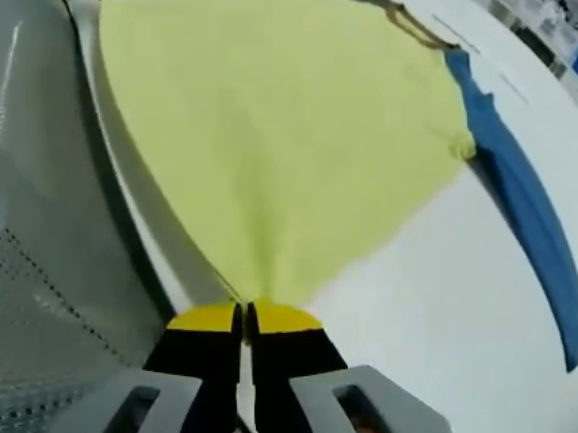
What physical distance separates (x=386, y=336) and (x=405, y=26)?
0.39 metres

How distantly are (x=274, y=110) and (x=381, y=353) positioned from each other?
0.553 ft

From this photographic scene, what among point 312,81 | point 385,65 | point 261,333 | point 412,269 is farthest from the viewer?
point 385,65

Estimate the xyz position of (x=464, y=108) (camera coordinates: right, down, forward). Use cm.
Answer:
(19.1, -10.3, 24.6)

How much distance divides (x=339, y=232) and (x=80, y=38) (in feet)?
1.03

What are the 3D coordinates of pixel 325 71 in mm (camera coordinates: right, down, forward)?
(35, -123, 223)

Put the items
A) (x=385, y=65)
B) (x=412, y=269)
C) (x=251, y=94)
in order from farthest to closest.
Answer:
(x=385, y=65), (x=251, y=94), (x=412, y=269)

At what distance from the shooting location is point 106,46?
18.4 cm

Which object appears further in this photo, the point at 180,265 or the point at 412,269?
the point at 412,269

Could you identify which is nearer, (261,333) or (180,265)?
(261,333)

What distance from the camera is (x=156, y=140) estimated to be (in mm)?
159

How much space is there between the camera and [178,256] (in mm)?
141

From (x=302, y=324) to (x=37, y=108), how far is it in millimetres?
262

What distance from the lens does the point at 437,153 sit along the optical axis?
0.21 metres

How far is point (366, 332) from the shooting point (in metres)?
0.14

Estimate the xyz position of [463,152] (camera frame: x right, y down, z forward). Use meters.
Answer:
(0.154, -0.049, 0.213)

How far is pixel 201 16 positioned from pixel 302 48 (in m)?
0.12

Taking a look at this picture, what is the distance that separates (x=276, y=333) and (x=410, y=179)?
151 mm

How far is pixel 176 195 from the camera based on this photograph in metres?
0.15

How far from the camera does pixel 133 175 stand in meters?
0.15

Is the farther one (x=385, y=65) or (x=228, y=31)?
(x=385, y=65)

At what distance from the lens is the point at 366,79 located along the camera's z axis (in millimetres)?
230

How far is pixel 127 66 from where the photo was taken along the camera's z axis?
0.594 feet
